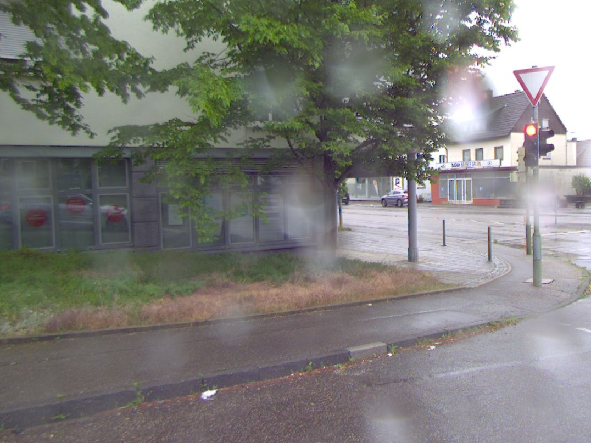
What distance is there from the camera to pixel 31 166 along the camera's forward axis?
11.4 meters

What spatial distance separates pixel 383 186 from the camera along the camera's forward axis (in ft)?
211

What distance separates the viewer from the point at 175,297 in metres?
6.93

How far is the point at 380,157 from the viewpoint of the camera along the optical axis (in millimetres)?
10098

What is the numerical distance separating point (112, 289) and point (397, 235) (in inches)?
634

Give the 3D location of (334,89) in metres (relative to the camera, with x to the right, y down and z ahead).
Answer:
(0.60, -1.90, 8.08)

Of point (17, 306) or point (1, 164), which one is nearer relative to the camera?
point (17, 306)

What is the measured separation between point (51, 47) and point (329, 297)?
4.60m

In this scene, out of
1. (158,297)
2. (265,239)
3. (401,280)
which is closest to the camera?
(158,297)

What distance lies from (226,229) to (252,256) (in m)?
1.35

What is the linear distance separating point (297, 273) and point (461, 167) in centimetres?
4597

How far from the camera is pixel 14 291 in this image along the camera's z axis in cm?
722

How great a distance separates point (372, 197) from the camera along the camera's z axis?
212ft

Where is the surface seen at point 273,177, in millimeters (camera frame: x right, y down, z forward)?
(-482, -1049, 13434)

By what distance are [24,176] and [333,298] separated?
701 cm

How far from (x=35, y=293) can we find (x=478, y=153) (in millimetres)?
50355

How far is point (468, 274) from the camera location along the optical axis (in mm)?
11230

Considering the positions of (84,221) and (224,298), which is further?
(84,221)

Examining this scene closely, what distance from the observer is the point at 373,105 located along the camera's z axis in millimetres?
9857

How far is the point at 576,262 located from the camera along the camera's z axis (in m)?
13.7

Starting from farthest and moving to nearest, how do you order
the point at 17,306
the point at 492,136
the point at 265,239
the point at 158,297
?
the point at 492,136 > the point at 265,239 > the point at 158,297 > the point at 17,306

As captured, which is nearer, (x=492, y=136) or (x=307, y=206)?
(x=307, y=206)

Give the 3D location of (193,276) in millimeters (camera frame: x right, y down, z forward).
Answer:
(-1455, 777, 8338)
